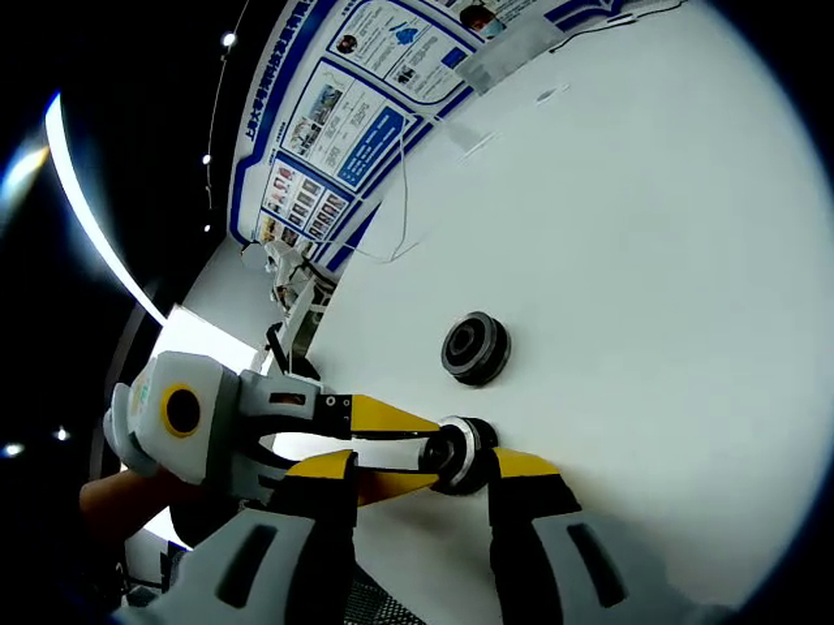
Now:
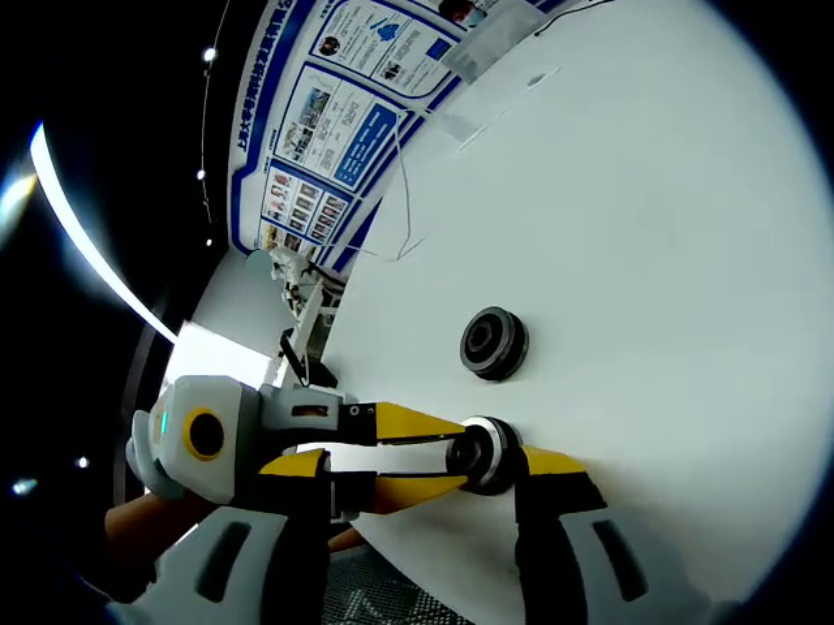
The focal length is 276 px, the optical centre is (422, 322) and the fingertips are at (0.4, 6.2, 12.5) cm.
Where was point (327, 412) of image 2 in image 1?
[304, 401]
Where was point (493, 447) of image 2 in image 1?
[466, 448]
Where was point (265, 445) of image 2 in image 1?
[242, 430]
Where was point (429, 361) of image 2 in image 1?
[409, 363]
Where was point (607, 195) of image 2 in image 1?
[602, 209]
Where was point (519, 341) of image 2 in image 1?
[501, 346]
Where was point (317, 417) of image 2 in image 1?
[293, 405]
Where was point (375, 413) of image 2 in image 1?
[351, 405]
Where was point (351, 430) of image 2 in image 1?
[325, 420]
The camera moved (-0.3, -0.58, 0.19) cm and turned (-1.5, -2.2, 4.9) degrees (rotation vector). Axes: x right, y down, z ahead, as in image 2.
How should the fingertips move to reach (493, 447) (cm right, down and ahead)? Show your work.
In image 1: (466, 448)
Lens distortion: too large to triangulate
Depth ≈ 12.1 cm
Right of the camera ≈ 3.4 cm
Down from the camera ≈ 6.1 cm
From the fingertips = (right, down, depth) − fingertips = (3.4, 6.1, 12.1) − (0.4, 6.2, 12.5) = (3.0, -0.1, -0.4) cm
If I closed now, would that point be between the fingertips? maybe
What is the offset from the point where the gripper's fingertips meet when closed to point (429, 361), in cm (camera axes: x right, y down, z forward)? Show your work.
In image 1: (409, 363)
Lens distortion: small
Without the rotation = (409, 363) rotated by (1.5, 2.2, -4.9) degrees = (423, 356)
Shift in x = 423 − 429 = -6 px, too small to triangulate
Depth ≈ 24.1 cm
Right of the camera = (x − centre x) × depth / focal length = (429 − 422) × 24.1 / 276 = 0.6 cm
Down from the camera = (y − centre y) × depth / focal length = (361 − 322) × 24.1 / 276 = 3.4 cm
From the fingertips = (right, down, depth) − fingertips = (0.6, 3.4, 24.1) − (0.4, 6.2, 12.5) = (0.2, -2.8, 11.6) cm
If I closed now, would that point be between the fingertips? no
